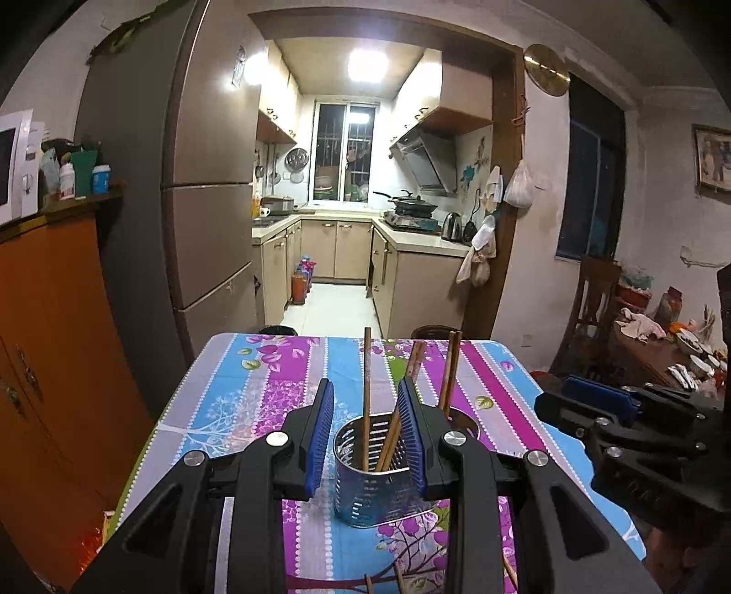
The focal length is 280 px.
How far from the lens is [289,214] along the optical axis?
286.8cm

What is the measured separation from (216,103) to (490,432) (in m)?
1.127

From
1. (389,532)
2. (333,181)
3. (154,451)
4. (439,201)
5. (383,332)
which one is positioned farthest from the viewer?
(333,181)

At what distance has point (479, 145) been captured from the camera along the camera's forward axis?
1582 mm

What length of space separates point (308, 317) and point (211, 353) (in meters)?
1.878

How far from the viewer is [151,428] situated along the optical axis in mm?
771

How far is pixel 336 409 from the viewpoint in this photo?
470mm

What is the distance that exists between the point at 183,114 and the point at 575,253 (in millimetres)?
2146

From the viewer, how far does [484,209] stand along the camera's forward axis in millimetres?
1615

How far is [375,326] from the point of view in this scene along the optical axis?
239.1 cm

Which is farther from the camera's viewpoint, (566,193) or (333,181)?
(333,181)

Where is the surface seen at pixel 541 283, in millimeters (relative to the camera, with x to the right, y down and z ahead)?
(1086, -169, 1478)

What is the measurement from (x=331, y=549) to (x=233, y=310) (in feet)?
3.180

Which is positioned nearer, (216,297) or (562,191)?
(216,297)

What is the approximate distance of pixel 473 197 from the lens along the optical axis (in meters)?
1.742

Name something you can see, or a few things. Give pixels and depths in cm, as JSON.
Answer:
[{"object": "perforated metal utensil holder", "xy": [378, 494], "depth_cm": 23.6}, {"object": "floral striped cloth", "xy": [255, 389], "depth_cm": 49.1}]

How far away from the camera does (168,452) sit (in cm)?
32.0

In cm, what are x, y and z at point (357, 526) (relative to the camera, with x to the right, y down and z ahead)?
(-0.9, 26.7, 27.6)
